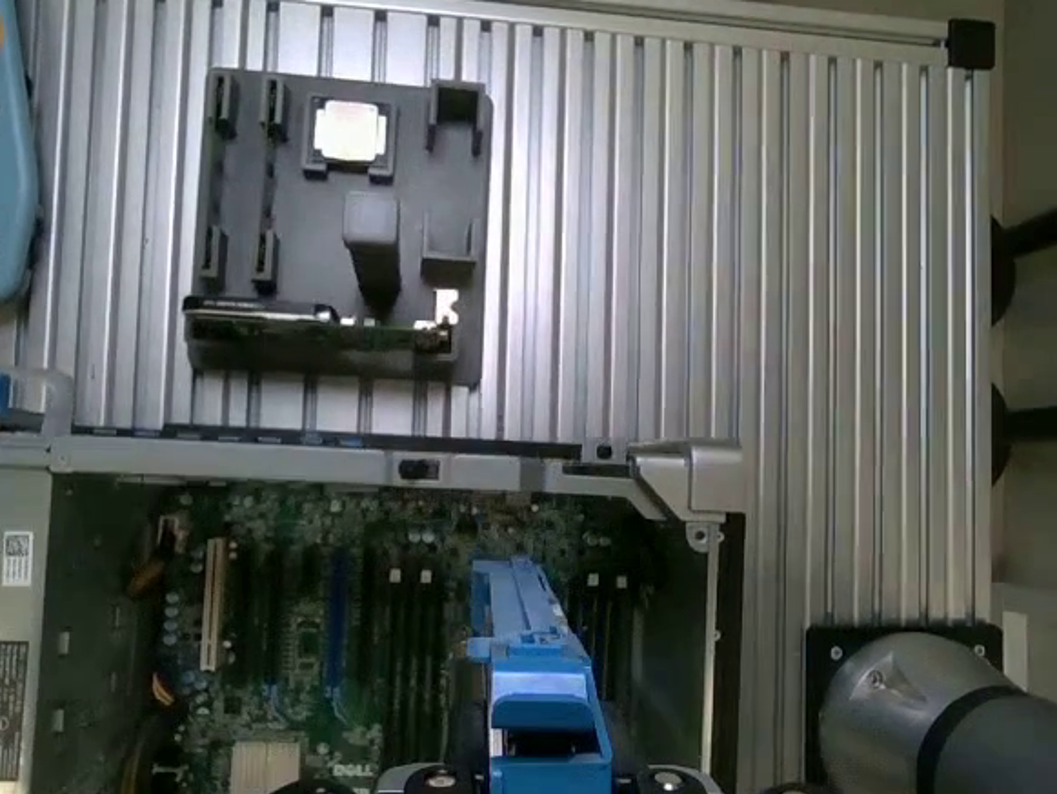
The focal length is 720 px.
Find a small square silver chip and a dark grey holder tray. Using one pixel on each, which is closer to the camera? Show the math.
Small square silver chip: at (350, 132), depth: about 50.2 cm
Dark grey holder tray: at (344, 219), depth: about 37.9 cm
Compare the depths: 37.9 < 50.2
Closer to the camera: dark grey holder tray
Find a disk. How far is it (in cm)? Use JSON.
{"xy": [535, 702], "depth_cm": 11.0}
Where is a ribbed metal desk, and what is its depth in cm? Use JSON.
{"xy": [772, 274], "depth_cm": 55.1}
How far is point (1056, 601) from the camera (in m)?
1.324
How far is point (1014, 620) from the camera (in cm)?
139.4
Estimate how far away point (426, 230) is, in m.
0.493
